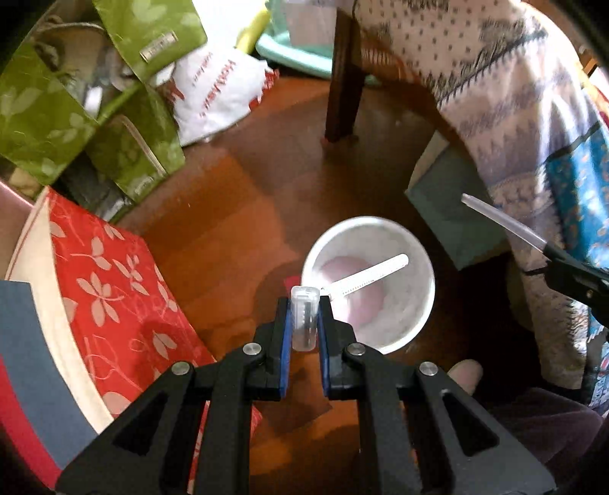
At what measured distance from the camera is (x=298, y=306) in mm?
106

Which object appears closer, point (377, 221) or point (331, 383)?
point (331, 383)

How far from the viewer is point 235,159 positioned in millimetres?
556

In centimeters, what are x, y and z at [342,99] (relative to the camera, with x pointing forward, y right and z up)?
(41.0, 7.8, 30.1)

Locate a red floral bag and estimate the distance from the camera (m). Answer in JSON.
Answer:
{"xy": [114, 289], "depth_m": 0.265}

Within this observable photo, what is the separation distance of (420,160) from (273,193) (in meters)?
0.355

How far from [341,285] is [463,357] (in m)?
0.518

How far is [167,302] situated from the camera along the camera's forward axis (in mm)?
414

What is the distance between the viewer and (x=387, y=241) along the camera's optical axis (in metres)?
0.343

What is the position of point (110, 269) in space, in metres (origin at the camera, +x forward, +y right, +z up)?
(0.282, -0.317, -0.038)

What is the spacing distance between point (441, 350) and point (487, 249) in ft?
0.813

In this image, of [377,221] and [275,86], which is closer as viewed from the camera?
[377,221]

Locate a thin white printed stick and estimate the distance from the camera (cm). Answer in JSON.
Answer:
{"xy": [371, 275], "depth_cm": 15.6}

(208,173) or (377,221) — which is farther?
(208,173)

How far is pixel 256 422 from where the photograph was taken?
39.5cm

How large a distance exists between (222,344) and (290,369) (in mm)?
154

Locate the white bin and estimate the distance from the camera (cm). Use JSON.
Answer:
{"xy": [423, 263], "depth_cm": 30.0}

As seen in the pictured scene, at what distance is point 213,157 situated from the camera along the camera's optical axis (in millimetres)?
559

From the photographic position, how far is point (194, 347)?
393 mm

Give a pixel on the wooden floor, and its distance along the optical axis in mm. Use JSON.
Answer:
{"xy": [244, 198], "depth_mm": 529}

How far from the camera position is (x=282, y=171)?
0.546m
